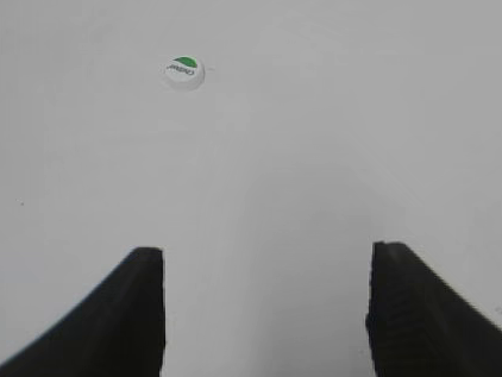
The arm's lateral step to align the jaws with the white cap @ 183,71 is 0.063 meters left.
Projected onto the approach axis, the distance from the fingertips to the white cap @ 183,71 comes to 0.367 meters.
